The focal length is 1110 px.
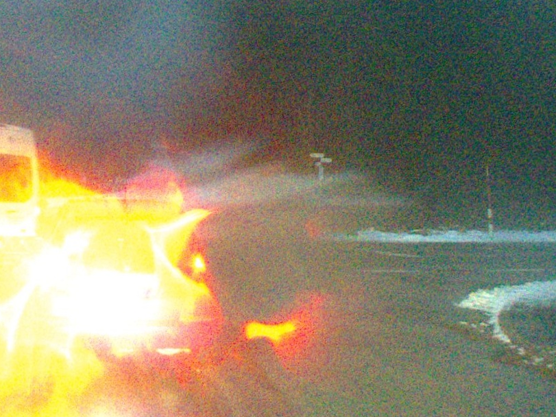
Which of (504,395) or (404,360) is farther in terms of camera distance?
(404,360)

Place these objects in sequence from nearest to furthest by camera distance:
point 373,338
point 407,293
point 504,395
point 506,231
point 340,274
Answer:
1. point 504,395
2. point 373,338
3. point 407,293
4. point 340,274
5. point 506,231

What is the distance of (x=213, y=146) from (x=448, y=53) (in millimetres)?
12267

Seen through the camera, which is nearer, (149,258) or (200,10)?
(149,258)

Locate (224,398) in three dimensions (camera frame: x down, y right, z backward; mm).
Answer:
(1427, -426, -8777)

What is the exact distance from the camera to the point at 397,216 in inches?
1684

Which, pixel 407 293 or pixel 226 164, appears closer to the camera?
pixel 407 293

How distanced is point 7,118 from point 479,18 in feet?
130

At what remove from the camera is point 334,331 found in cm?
1313

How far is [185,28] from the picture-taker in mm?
55767

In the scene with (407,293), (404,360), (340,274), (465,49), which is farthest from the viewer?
(465,49)

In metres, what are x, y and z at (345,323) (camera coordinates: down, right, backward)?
(1.36, 0.82, -13.91)

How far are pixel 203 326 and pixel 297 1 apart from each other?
139ft

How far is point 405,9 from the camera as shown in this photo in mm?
53120

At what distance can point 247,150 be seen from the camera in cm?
5392

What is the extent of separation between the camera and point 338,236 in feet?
119

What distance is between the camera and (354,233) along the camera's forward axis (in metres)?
38.3

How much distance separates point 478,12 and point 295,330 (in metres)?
44.5

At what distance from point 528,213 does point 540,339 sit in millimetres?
33216

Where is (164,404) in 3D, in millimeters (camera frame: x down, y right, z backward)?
(1539, -934, -9065)

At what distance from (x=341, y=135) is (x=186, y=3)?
11.3 m

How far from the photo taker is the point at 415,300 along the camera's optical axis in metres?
17.0

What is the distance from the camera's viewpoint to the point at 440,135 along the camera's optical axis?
50.9m
